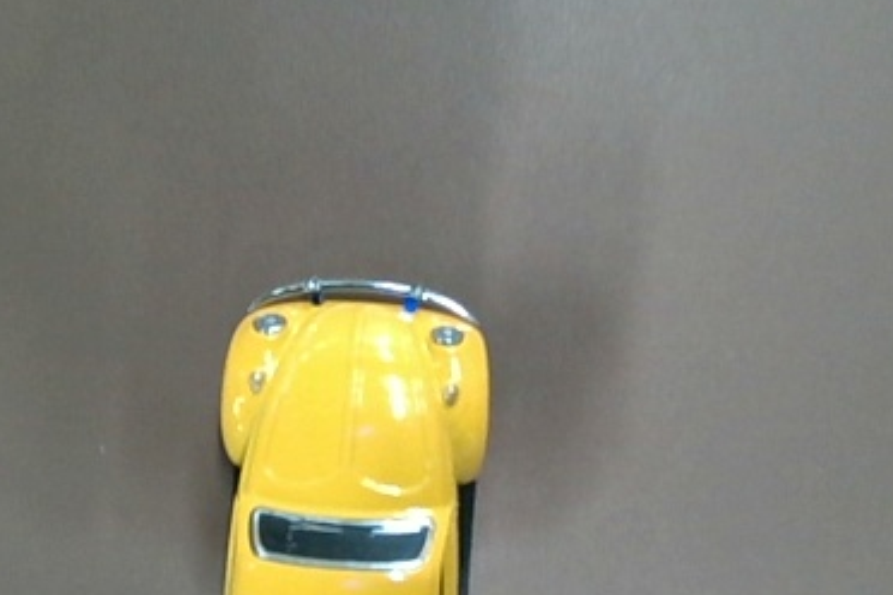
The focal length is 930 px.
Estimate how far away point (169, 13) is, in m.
0.17
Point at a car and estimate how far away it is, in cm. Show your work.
Location: (354, 413)
Edges: (225, 578), (463, 582)
Span in pixels = √((463 − 225)² + (582 − 578)²) = 238 px
Physical span ≈ 4.0 cm
Distance from the camera = focal length × physical span ÷ span in pixels = 930 × 4.0 ÷ 238 = 15.6 cm
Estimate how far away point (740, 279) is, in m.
0.17
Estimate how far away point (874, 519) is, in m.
0.18
